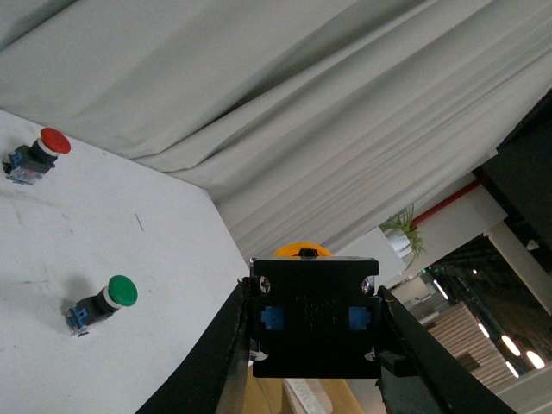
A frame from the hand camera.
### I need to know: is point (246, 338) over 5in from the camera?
no

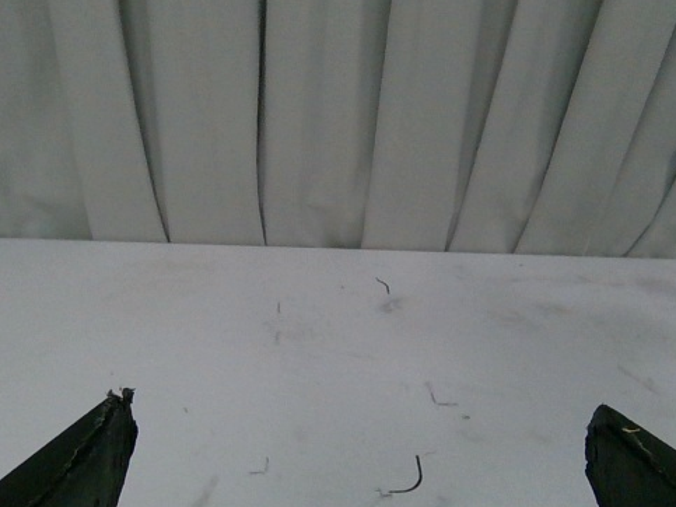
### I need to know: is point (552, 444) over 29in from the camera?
no

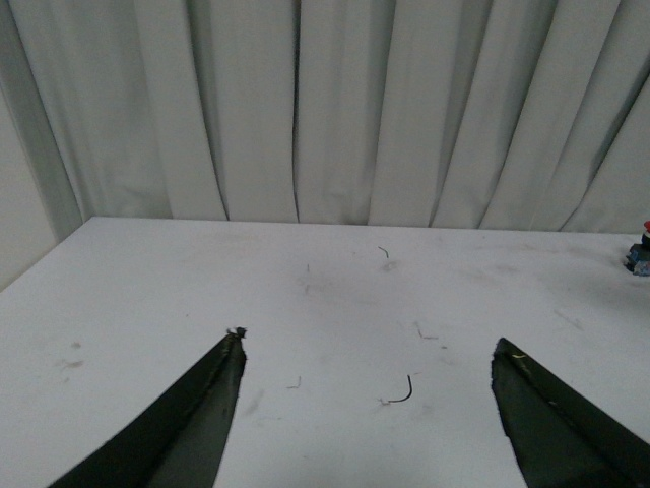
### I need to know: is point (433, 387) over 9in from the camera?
yes

